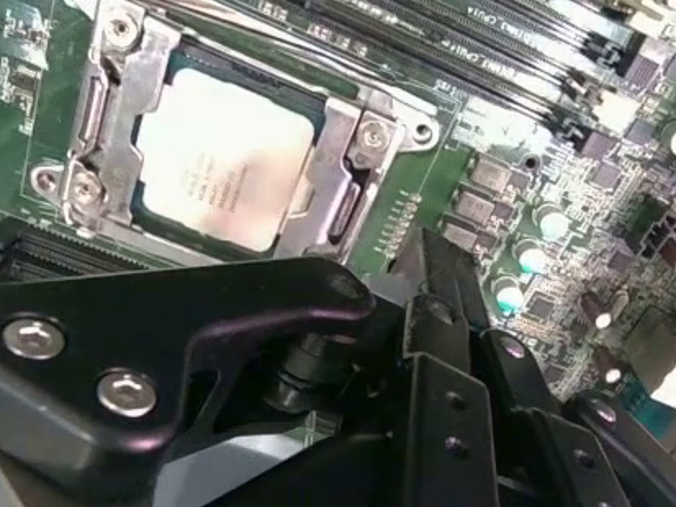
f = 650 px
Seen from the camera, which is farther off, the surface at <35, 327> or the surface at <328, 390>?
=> That's the surface at <328, 390>.
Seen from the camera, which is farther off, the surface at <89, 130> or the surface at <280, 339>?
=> That's the surface at <89, 130>.
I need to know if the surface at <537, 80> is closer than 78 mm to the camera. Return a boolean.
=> False
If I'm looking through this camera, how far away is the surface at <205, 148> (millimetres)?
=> Depth: 184 mm.
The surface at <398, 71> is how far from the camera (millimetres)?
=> Close to 178 mm.
